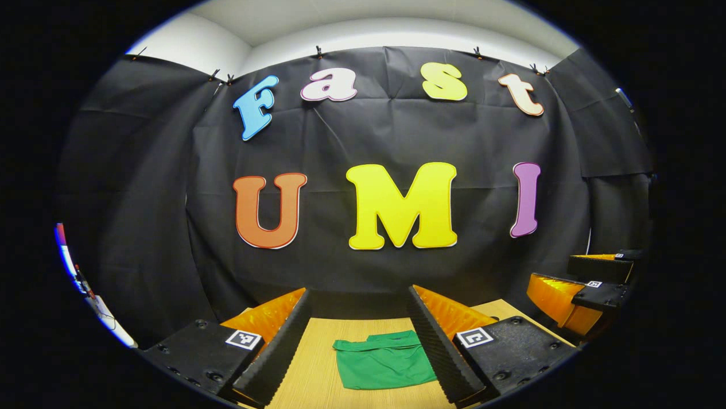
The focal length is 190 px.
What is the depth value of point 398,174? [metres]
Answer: 0.468 m
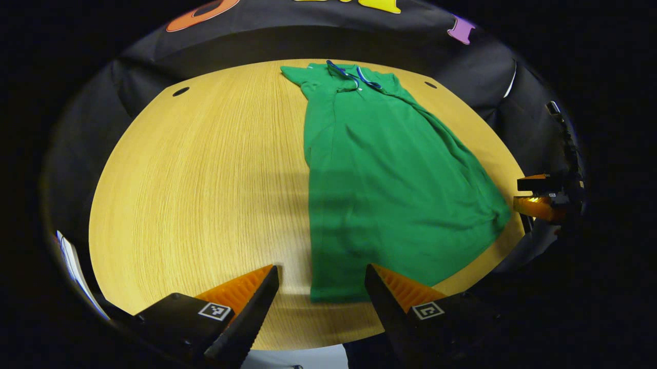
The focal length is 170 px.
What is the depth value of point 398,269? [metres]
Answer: 0.146 m
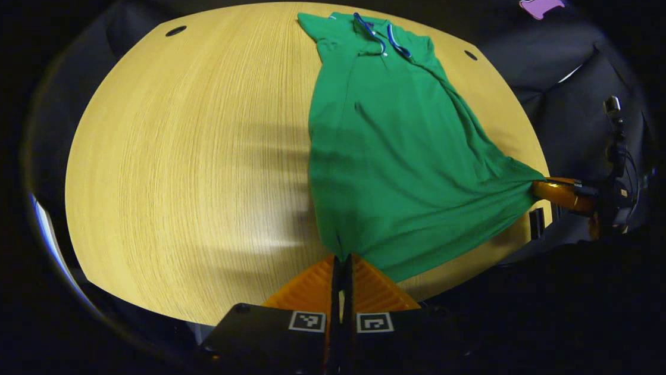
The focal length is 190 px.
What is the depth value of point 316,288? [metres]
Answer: 0.091 m
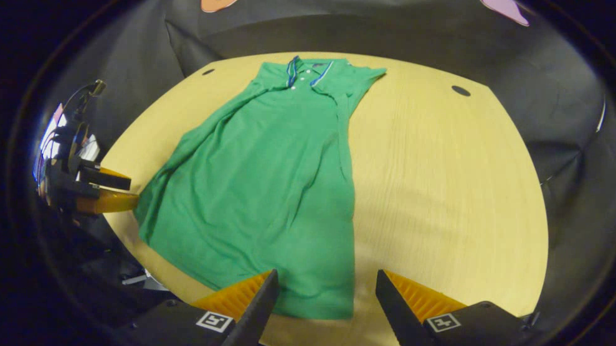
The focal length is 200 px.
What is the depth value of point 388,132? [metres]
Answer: 0.272 m
